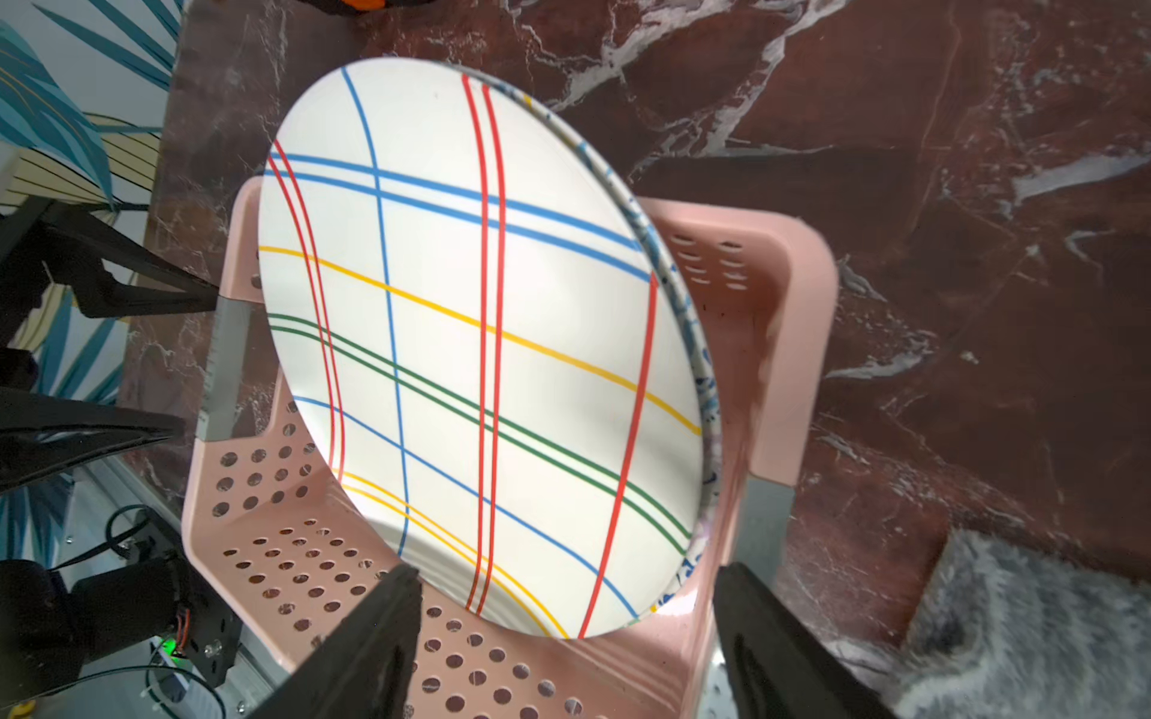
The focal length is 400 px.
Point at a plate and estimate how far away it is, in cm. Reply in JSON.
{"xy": [445, 303], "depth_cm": 16.5}
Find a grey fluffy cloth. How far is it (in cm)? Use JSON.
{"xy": [1029, 635], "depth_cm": 12.8}
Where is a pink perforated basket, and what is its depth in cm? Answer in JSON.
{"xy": [282, 543], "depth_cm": 25.9}
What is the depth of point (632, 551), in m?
0.158
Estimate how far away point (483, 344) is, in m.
0.163
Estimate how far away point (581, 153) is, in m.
0.117
